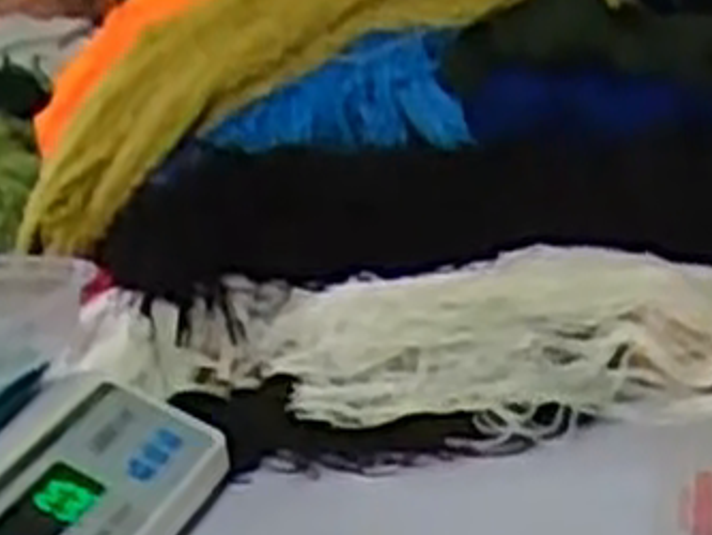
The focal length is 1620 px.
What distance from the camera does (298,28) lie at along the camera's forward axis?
1.079 m

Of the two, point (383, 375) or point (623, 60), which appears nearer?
point (383, 375)

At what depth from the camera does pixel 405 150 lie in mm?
959

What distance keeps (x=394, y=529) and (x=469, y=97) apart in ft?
1.005

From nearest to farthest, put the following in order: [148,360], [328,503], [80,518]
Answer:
[80,518], [328,503], [148,360]

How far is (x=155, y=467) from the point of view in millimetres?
785

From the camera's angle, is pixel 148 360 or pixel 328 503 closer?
pixel 328 503

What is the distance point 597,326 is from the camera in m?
0.878

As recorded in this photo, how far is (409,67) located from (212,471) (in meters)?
0.311

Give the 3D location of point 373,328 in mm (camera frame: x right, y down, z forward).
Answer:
(9, 33, 876)

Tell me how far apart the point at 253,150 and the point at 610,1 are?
25.9cm

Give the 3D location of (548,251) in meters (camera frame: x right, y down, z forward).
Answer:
(0.105, -0.009, 0.881)

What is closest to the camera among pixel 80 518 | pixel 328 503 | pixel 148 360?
pixel 80 518

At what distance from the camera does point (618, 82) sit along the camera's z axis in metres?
1.001

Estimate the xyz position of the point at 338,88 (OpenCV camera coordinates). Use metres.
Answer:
(-0.010, -0.110, 1.010)

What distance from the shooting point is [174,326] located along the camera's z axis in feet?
3.055

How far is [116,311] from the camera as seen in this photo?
951 millimetres

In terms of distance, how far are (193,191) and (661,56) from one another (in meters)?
0.301

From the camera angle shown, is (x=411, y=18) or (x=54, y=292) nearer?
(x=54, y=292)

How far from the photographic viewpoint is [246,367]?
0.928 meters

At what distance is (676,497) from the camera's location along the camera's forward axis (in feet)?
2.551

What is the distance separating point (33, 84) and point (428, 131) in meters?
0.461

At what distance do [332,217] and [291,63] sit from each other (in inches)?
3.97
